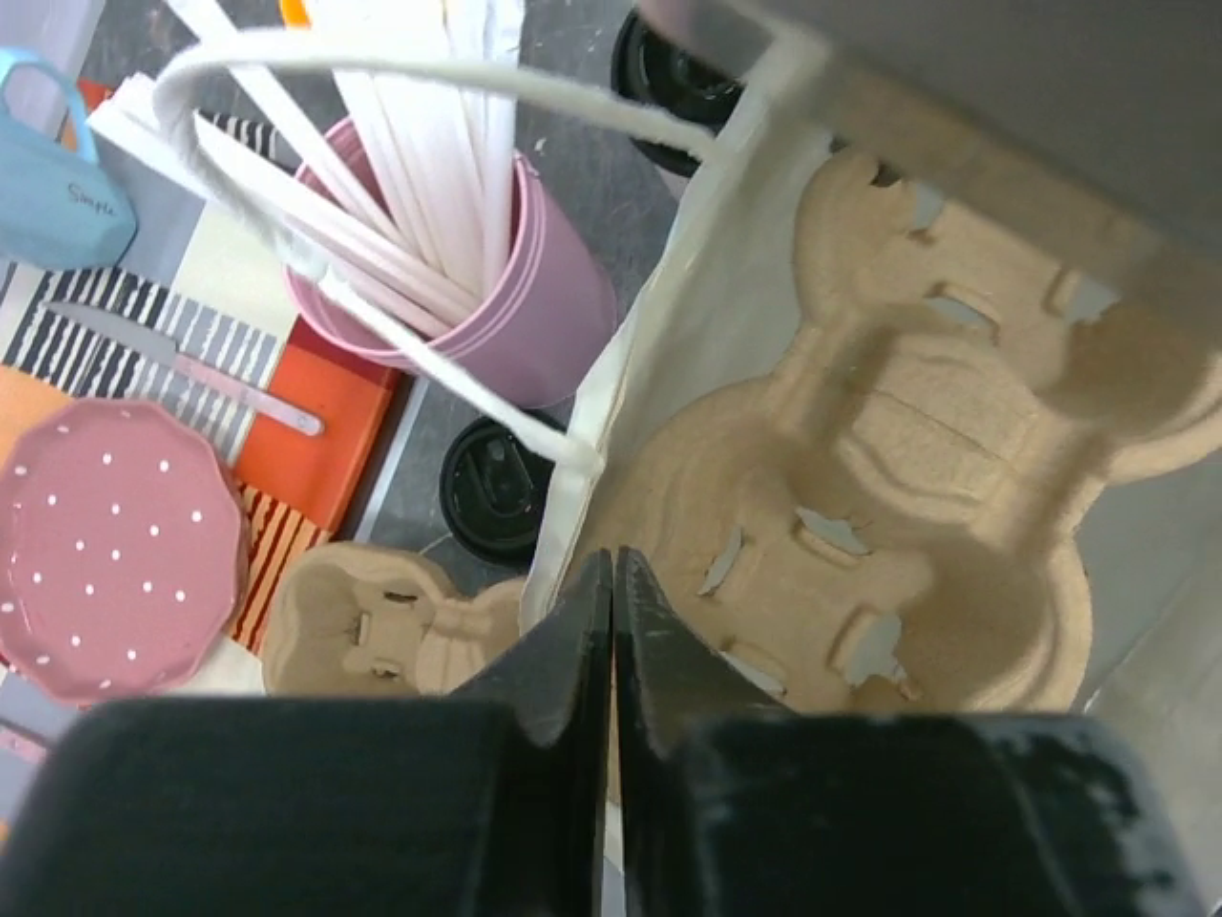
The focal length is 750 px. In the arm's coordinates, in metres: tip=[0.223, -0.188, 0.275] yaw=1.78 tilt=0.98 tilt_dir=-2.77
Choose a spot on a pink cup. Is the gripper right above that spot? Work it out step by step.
Pink cup: at (531, 342)
Spot straight below the gripper: (738, 532)
Error right in the image: about -0.080 m
Error up in the image: about 0.086 m
Image right, in the arm's axes = (cos(yaw), sin(yaw)) = (cos(1.78), sin(1.78)) = (-0.208, 0.978)
Image up, in the arm's axes = (-sin(yaw), cos(yaw)) = (-0.978, -0.208)
Move = error right * image right + error up * image up = -0.080 * (-0.208, 0.978) + 0.086 * (-0.978, -0.208) = (-0.067, -0.096) m
Goal = tip + move = (0.223, -0.188) + (-0.067, -0.096) = (0.156, -0.284) m
Distance to move = sqrt((-0.067)^2 + (-0.096)^2) = 0.117 m
Lined up (within 0.02 m)? 0.117 >= 0.02, so no
